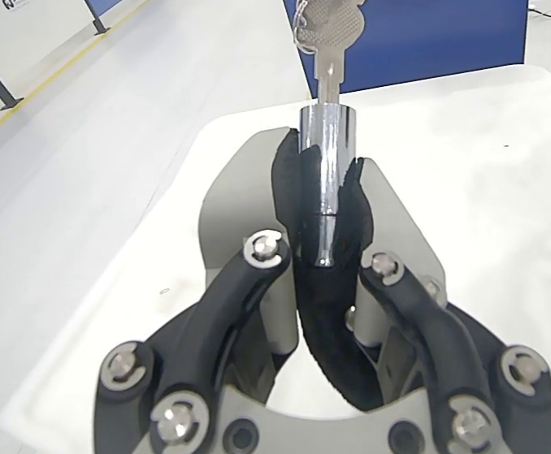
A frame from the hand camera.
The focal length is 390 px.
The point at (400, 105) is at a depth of 579 millimeters.
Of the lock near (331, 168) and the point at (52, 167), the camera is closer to the lock near (331, 168).
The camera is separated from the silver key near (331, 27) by 133 millimeters.
